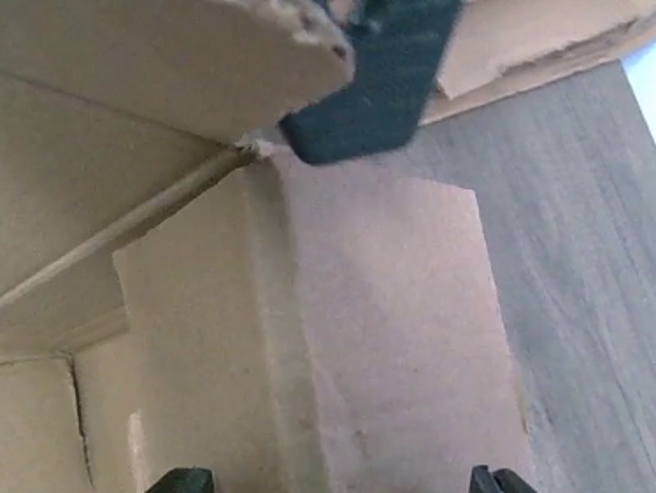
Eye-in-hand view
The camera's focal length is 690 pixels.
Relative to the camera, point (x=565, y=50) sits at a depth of 45.4 cm.
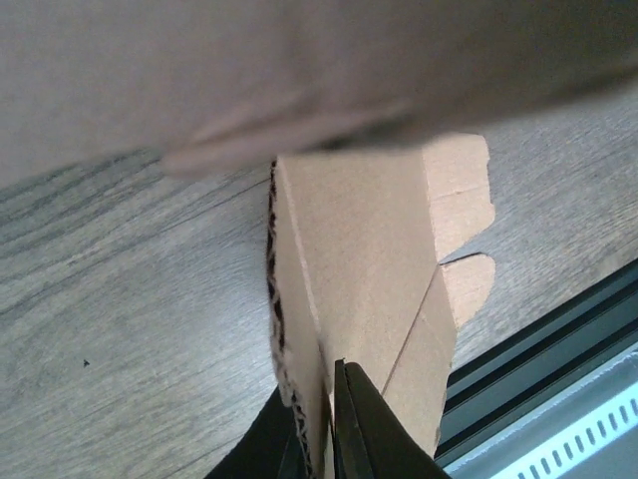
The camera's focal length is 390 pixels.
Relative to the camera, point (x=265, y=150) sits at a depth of 22.9 cm.
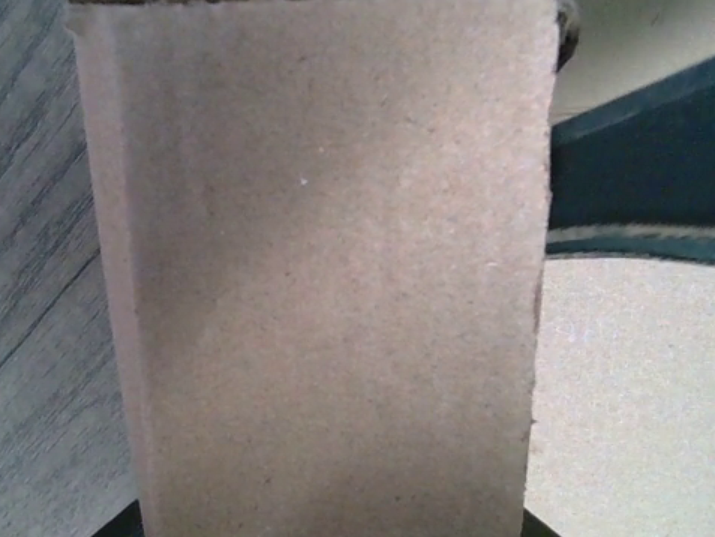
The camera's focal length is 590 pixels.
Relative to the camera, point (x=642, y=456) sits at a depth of 16.9 cm.
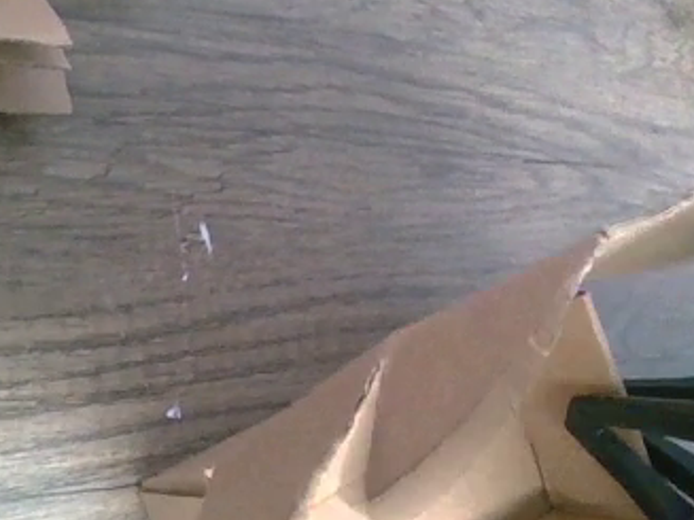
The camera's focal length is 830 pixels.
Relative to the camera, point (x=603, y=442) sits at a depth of 33.0 cm.
